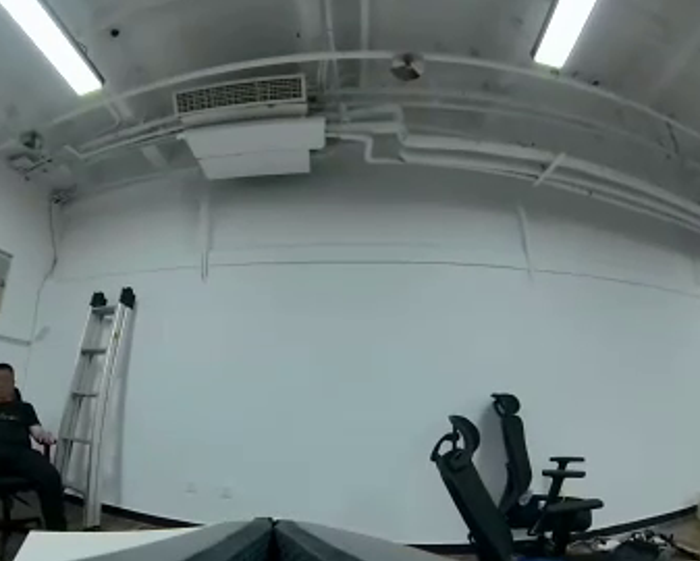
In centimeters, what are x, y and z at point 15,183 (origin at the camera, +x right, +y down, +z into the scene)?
(-1078.8, -433.9, 760.9)

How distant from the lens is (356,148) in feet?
34.974

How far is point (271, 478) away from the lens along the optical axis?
674.8cm

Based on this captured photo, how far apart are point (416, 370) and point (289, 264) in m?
4.478

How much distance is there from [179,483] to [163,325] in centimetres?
462.9

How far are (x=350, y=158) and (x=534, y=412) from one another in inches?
357.51

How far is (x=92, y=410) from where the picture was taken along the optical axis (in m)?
6.643

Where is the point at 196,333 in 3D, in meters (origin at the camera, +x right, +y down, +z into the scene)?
(-4.262, 1.329, 8.175)

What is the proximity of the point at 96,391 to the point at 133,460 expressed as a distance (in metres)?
2.432

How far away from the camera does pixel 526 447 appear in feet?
24.444

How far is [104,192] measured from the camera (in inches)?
399.68

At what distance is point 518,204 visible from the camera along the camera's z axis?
10277 mm

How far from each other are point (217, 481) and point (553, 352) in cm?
988.4

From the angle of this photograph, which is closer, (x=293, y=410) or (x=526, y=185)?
(x=293, y=410)

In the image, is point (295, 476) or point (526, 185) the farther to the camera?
point (526, 185)

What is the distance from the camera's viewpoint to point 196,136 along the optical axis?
770.4 centimetres

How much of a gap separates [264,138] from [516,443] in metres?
9.618

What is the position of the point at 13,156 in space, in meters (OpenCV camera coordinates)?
(-10.428, -5.152, 7.276)

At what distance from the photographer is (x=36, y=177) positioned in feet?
27.549

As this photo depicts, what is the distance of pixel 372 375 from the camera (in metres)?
7.985
